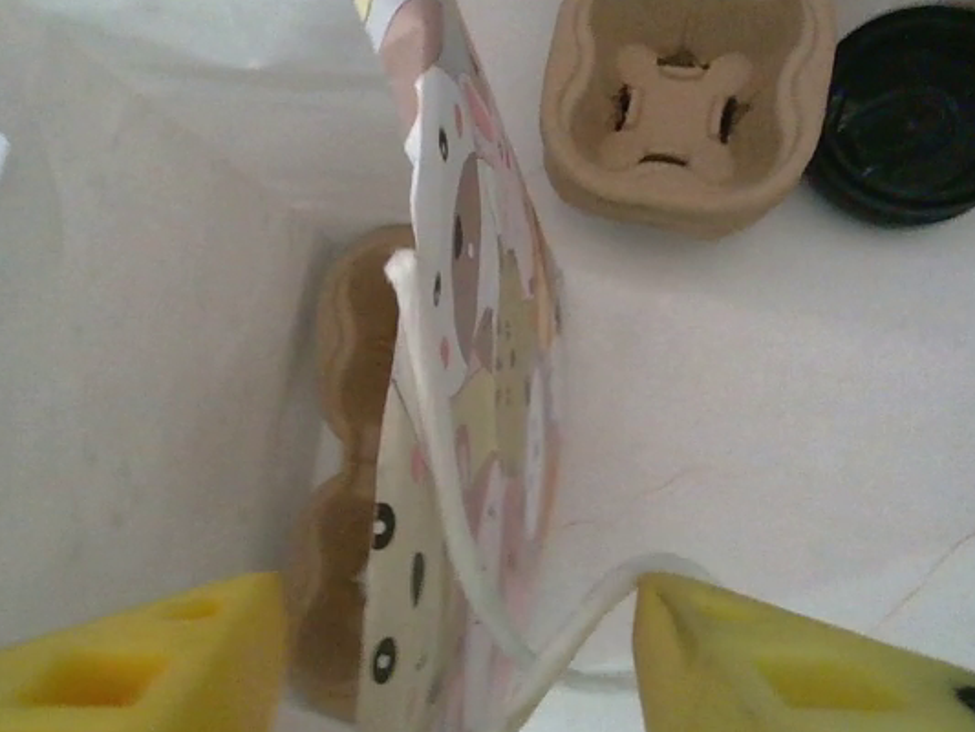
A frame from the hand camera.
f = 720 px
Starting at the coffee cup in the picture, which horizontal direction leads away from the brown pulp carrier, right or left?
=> right
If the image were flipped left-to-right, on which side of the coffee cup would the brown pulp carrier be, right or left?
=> right
